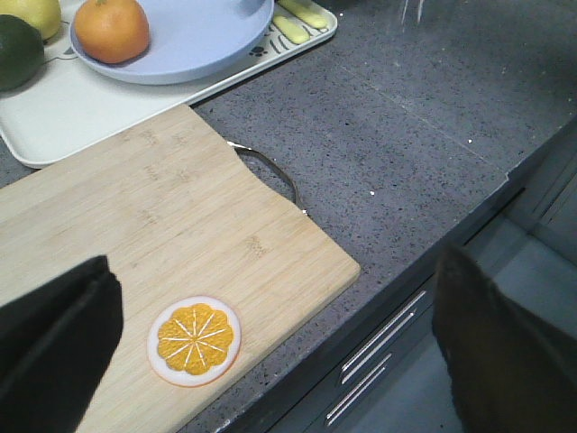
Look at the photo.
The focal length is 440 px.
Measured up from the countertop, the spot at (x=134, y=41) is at 0.038 m.
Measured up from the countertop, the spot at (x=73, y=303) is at 0.218 m.
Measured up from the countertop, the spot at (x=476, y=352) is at 0.209 m.
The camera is 0.294 m above the countertop.
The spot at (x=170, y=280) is 0.016 m above the countertop.
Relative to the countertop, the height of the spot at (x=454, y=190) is 0.000 m.
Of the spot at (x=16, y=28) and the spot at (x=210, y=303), the spot at (x=16, y=28) is higher.
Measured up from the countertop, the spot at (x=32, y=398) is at 0.220 m.
